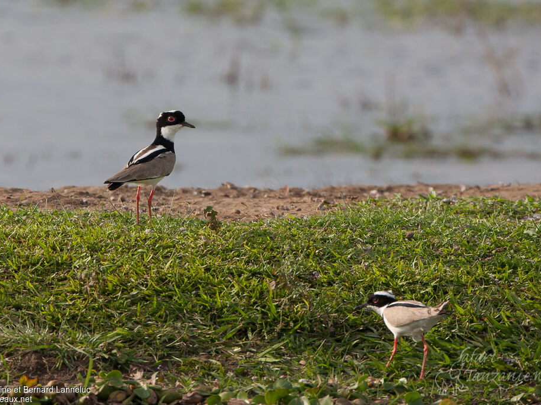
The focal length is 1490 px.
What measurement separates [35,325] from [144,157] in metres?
3.58

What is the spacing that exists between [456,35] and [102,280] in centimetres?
3672

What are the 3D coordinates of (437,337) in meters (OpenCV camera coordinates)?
(1.13, 0.91, 10.00)

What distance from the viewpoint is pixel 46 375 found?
906cm

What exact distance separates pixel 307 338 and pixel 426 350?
3.23 feet

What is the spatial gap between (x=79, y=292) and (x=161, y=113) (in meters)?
3.93

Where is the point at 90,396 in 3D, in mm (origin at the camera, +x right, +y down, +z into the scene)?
(-1035, 1117, 8554)

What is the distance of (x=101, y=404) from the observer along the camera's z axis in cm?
852

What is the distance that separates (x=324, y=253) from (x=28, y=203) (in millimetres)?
4031

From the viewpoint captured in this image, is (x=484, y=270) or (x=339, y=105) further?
(x=339, y=105)

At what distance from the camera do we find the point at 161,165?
1285 cm

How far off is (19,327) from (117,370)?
0.98 meters

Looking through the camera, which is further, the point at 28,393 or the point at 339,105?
the point at 339,105

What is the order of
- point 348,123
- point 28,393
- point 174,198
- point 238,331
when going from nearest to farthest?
1. point 28,393
2. point 238,331
3. point 174,198
4. point 348,123

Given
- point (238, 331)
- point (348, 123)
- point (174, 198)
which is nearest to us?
point (238, 331)

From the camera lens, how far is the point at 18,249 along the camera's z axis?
11030 millimetres

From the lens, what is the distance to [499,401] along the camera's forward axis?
905 centimetres

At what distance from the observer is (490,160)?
29003mm

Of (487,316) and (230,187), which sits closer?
(487,316)

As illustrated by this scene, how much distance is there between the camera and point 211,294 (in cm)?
1034

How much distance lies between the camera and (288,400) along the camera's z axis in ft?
28.3

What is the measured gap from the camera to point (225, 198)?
621 inches

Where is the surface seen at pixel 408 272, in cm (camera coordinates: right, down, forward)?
(102, 52, 1098)
